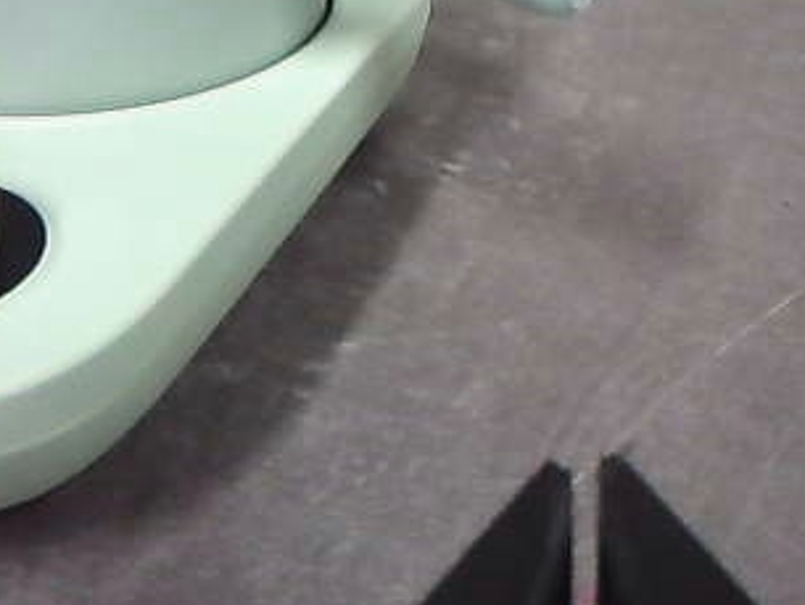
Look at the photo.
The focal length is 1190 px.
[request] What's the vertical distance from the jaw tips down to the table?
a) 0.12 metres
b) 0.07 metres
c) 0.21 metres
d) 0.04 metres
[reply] a
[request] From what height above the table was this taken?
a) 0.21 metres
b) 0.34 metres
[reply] a
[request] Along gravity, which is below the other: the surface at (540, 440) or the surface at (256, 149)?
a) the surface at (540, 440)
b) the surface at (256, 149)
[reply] a
